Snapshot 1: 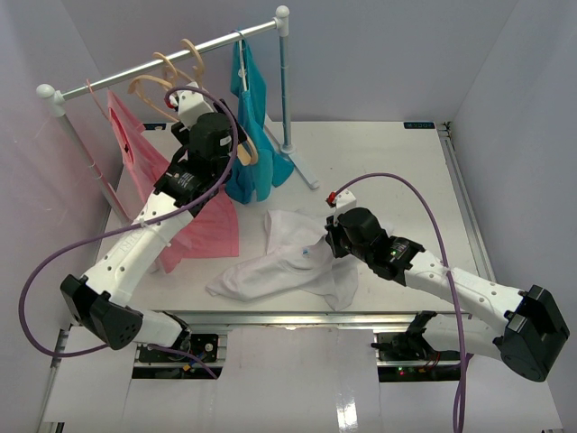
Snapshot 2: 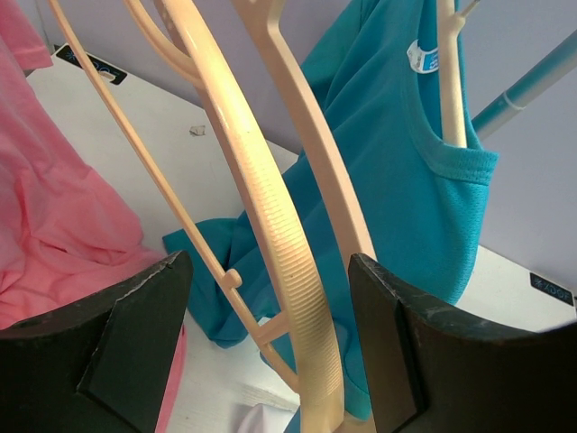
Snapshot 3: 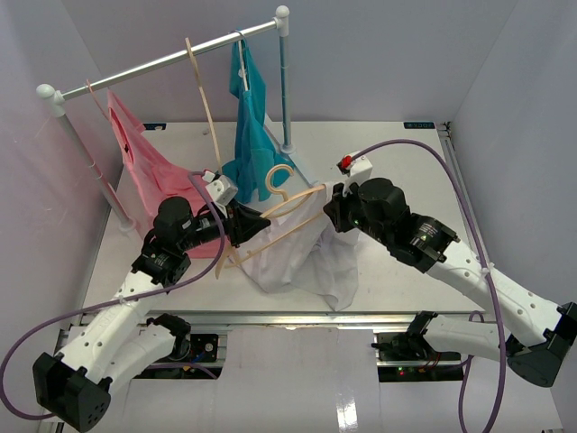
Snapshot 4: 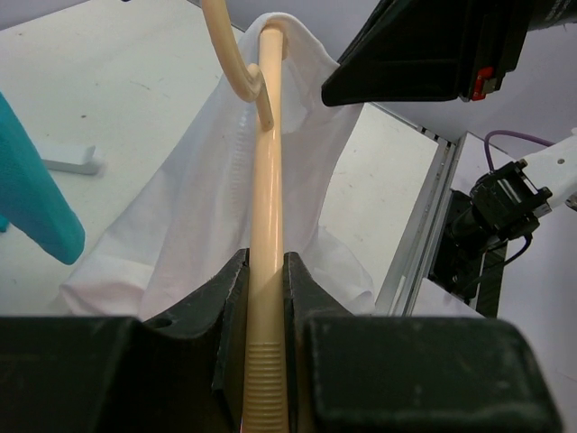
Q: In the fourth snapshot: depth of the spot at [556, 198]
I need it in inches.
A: 16 inches.
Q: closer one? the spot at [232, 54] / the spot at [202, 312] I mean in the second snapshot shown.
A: The spot at [202, 312].
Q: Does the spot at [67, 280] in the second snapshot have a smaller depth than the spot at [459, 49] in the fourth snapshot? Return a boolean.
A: False
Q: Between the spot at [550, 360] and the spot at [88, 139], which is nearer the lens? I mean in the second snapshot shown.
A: The spot at [550, 360].
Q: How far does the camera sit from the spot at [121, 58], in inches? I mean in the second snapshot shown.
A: 24 inches.
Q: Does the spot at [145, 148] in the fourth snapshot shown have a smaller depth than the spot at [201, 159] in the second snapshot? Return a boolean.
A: True
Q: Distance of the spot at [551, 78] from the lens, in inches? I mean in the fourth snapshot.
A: 24 inches.
